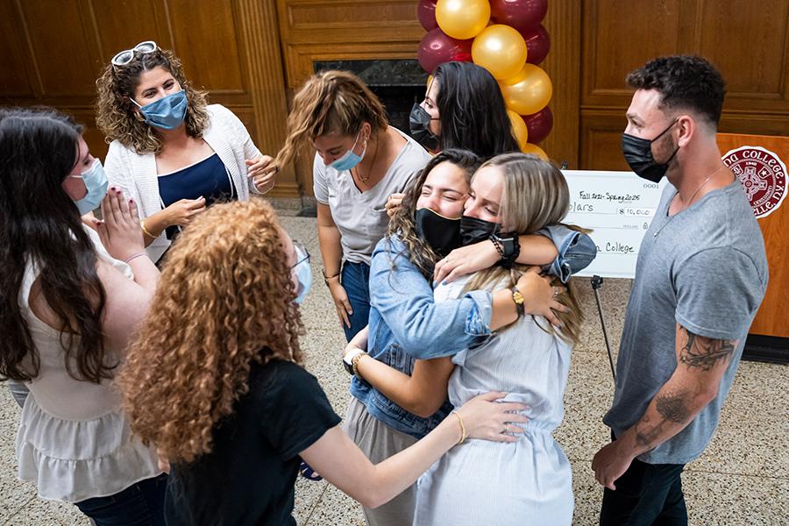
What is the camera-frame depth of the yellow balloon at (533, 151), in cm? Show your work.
Opposite edges: (521, 149), (548, 157)
True size across the line of sight ≈ 15.3 cm
Size in the image = √((548 - 521)² + (157 - 149)²) = 28 px
Focal length ≈ 690 px
Distance from the camera = focal length · true size / size in the image = 690 · 15.3 / 28 = 377.0 cm
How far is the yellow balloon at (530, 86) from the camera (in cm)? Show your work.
Opposite edges: (508, 108), (548, 74)
True size across the line of sight ≈ 27.2 cm
Size in the image = √((548 - 508)² + (108 - 74)²) = 52 px
Distance from the camera = focal length · true size / size in the image = 690 · 27.2 / 52 = 360.9 cm
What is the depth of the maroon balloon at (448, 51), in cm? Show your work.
Opposite edges: (417, 52), (471, 52)
True size across the line of sight ≈ 28.9 cm
Size in the image = 471 - 417 = 54 px
Distance from the camera = focal length · true size / size in the image = 690 · 28.9 / 54 = 369.3 cm
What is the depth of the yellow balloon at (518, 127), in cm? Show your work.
Opposite edges: (511, 110), (522, 150)
True size across the line of sight ≈ 21.7 cm
Size in the image = √((522 - 511)² + (150 - 110)²) = 41 px
Distance from the camera = focal length · true size / size in the image = 690 · 21.7 / 41 = 365.2 cm
